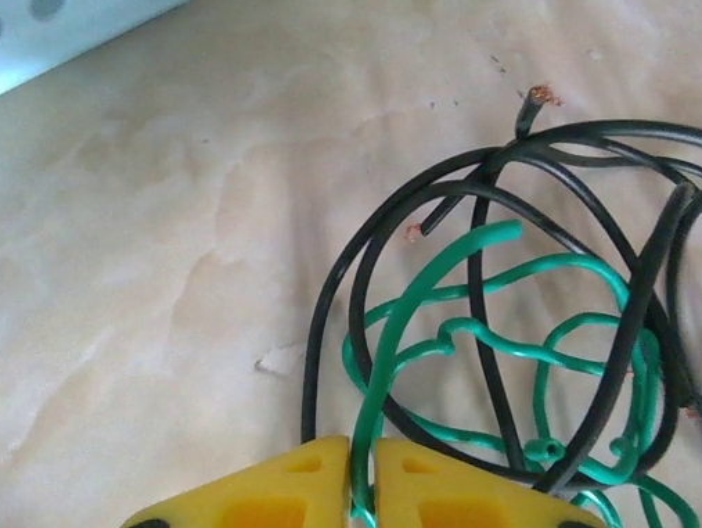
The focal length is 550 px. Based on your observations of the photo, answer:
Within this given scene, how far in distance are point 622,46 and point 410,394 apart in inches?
6.04

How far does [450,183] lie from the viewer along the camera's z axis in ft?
0.409

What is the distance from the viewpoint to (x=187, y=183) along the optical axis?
0.440 ft

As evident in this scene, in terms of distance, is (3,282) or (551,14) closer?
(3,282)

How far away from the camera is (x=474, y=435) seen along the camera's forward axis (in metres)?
0.127

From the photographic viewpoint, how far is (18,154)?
0.126 m

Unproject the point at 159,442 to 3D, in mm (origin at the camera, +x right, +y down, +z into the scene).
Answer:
(-40, 37, 113)

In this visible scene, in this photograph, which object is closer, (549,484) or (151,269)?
(549,484)

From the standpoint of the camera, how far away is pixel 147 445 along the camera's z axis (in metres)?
0.112

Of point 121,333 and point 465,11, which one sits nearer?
point 121,333

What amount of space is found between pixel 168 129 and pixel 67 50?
0.094ft

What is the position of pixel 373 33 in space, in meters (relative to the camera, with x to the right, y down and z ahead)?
(0.007, -0.070, 0.166)

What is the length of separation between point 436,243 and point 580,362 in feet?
0.156

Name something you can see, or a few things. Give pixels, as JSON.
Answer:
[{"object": "green cable", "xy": [479, 333]}]

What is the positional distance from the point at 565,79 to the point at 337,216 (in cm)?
9.9

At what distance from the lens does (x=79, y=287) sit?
0.119 meters

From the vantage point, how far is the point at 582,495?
121mm

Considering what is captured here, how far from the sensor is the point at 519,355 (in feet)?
0.433
